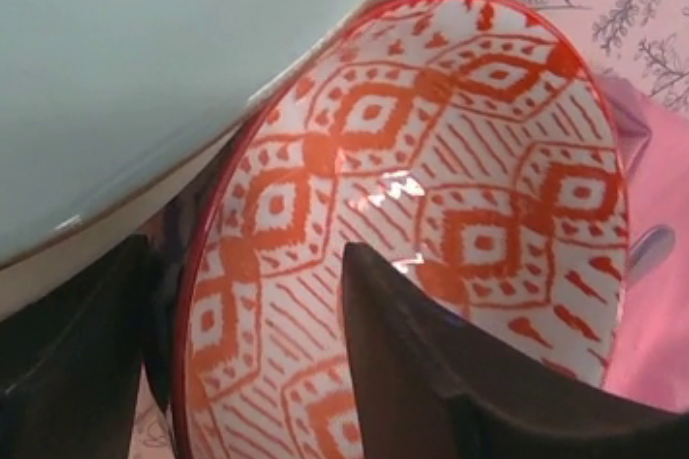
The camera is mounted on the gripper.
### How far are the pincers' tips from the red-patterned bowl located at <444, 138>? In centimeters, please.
approx. 5.4 cm

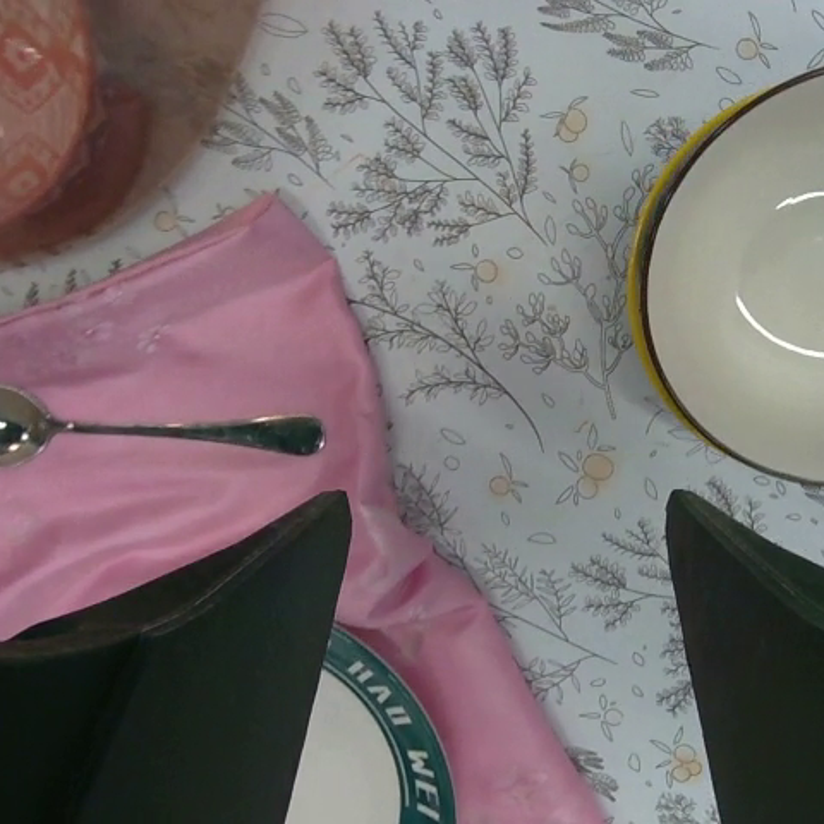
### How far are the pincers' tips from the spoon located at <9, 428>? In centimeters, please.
approx. 24.2 cm

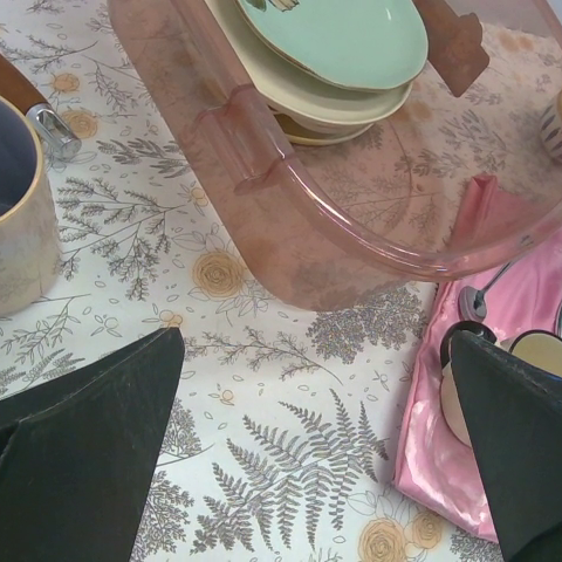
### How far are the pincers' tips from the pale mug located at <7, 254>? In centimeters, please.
approx. 17.5 cm

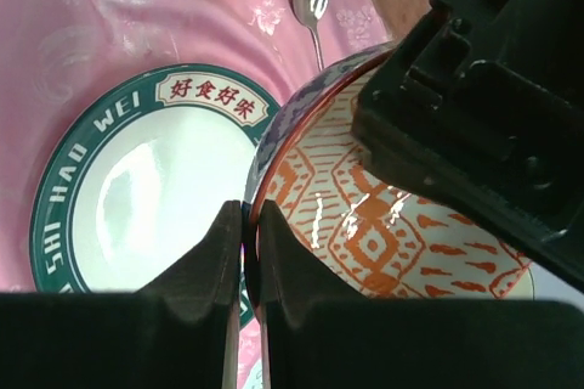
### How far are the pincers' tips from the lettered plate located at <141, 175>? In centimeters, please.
approx. 16.7 cm

